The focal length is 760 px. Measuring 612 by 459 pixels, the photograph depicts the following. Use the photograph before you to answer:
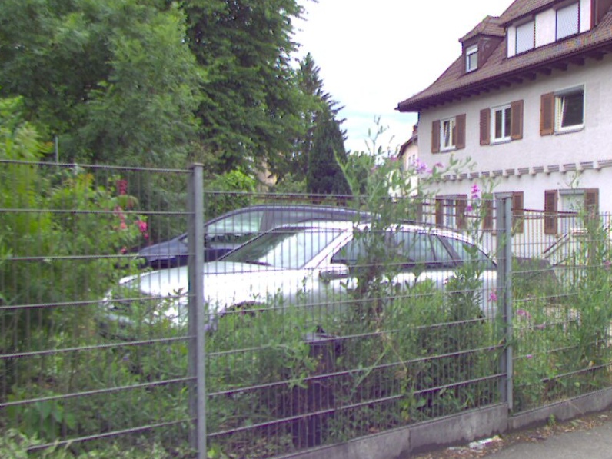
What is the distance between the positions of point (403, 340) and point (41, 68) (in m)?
9.43

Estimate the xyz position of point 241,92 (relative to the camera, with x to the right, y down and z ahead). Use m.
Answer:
(-2.37, -4.88, 28.55)

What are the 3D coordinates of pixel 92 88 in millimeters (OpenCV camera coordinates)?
(-3169, -2035, 11645)

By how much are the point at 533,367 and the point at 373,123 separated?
286 cm

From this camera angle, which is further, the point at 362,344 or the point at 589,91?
the point at 589,91

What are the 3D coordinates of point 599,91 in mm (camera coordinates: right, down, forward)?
(8231, -3730, 21094)

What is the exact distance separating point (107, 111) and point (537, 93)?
1618 centimetres

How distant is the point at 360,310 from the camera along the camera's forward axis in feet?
15.6

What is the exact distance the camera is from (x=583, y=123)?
862 inches

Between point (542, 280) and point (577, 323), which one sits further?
point (577, 323)

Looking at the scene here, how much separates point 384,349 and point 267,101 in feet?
87.2

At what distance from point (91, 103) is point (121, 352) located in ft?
24.2

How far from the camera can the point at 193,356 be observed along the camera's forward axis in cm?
539

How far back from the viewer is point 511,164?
25.4 metres

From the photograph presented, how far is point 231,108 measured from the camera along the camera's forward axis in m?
28.1

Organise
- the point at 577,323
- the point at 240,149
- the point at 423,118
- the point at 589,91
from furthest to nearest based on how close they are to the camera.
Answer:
the point at 423,118 > the point at 240,149 > the point at 589,91 > the point at 577,323

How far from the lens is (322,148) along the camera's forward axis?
39106 mm

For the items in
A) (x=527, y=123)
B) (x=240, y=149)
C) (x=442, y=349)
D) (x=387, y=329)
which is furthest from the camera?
(x=240, y=149)

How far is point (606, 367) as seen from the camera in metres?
6.26

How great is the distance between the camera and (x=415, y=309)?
5.18 m

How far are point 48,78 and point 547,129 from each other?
1569 cm

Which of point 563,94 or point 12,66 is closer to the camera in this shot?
point 12,66

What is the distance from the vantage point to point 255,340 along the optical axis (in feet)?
13.9
